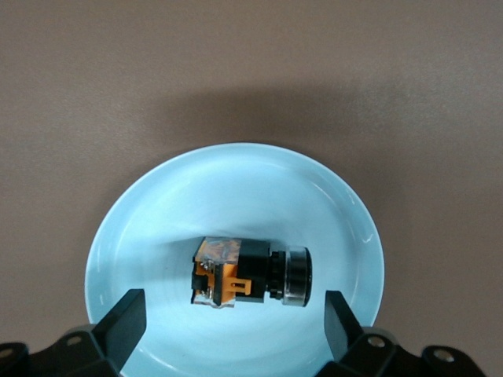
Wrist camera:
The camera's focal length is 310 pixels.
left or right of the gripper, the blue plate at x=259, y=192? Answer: right
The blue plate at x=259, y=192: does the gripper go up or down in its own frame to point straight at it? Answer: up
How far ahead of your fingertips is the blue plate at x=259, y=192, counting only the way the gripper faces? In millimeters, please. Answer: 29mm
